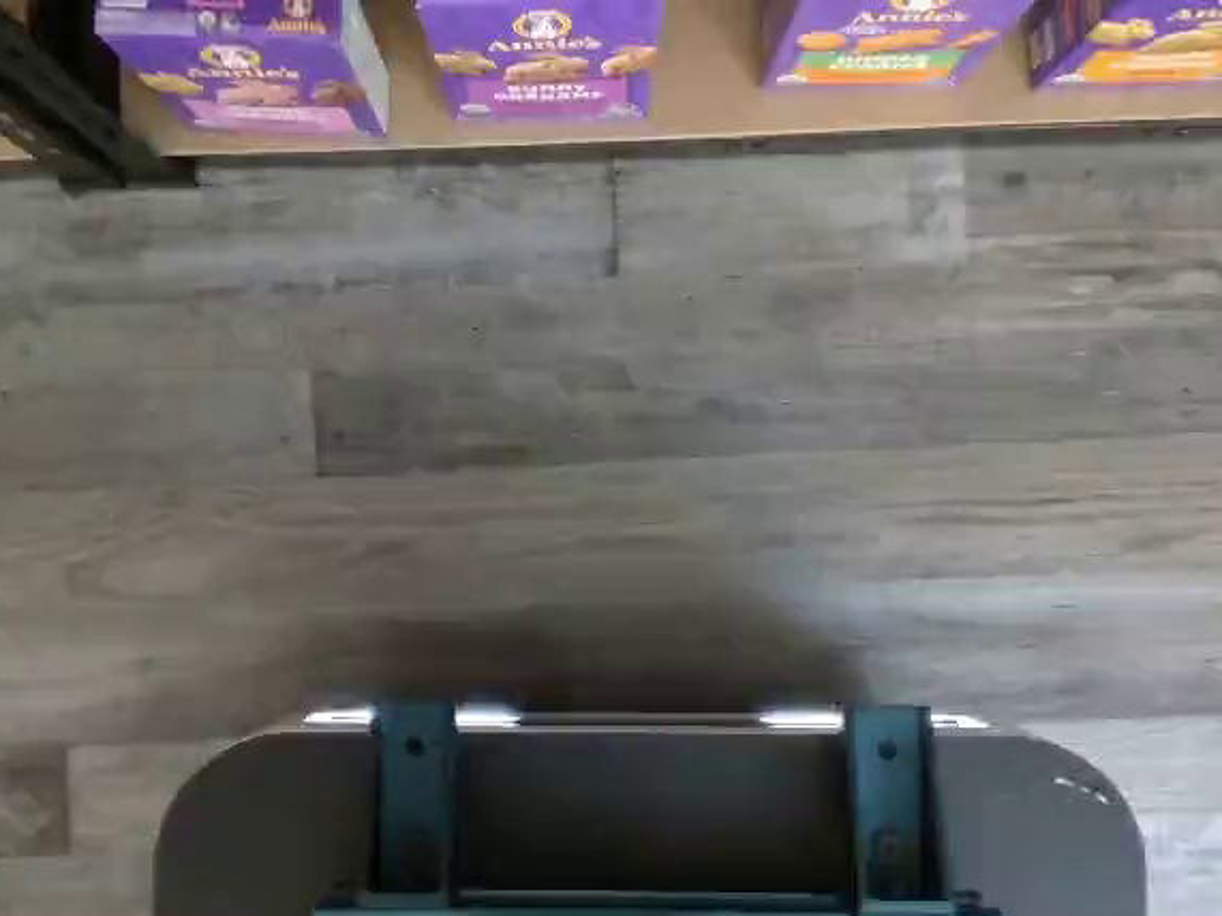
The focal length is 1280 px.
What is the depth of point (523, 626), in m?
0.987
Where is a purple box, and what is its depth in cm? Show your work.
Location: (236, 63)
Edge pixels: (125, 69), (367, 69)
Apparent size = 367 − 125 = 242 px
Real size ≈ 14.6 cm
Distance from the camera = focal length × real size ÷ apparent size = 1280 × 14.6 ÷ 242 = 77.2 cm
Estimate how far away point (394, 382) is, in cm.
99.3
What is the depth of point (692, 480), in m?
0.985
